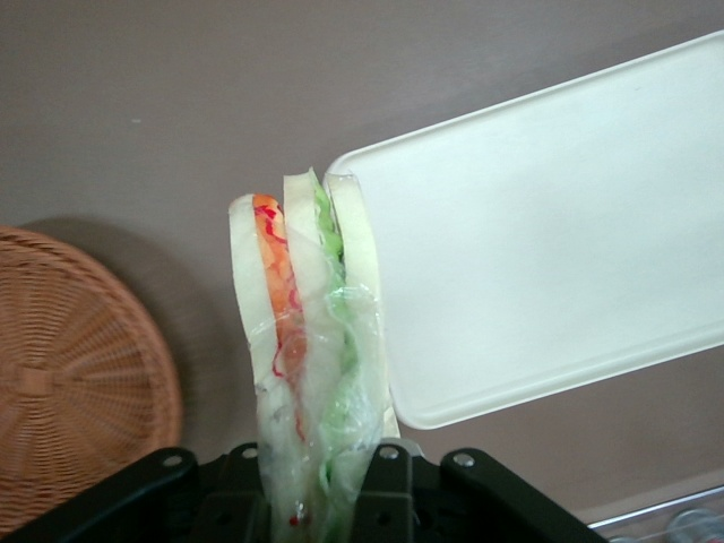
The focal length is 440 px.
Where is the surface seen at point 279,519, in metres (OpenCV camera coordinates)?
(-0.021, 0.059, 0.107)

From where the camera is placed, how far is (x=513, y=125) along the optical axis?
1.228 feet

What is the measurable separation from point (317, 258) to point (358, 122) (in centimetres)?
26.5

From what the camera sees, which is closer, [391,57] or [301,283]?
[301,283]

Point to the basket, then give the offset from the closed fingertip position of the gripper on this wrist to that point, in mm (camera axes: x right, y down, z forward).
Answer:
[80, 373], offset (-250, 36, 238)

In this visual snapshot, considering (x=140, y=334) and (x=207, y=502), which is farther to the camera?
(x=140, y=334)

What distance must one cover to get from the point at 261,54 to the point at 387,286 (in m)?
0.23

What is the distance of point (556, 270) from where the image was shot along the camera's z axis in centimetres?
39.6

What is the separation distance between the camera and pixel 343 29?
1.195 ft

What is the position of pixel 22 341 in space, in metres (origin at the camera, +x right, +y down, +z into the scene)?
(-0.313, 0.058, 0.398)

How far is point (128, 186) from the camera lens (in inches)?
15.26

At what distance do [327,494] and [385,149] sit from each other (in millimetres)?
318

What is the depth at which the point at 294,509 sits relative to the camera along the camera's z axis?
0.11 m

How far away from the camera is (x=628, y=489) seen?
0.43 meters

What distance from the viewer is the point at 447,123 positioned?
0.38m

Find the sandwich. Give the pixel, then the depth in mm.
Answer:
(307, 362), 125 mm

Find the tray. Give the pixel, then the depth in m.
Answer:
(543, 238), 0.391 m

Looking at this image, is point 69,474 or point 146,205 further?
point 69,474

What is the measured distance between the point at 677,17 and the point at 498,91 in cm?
15.3

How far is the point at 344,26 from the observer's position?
0.36 m
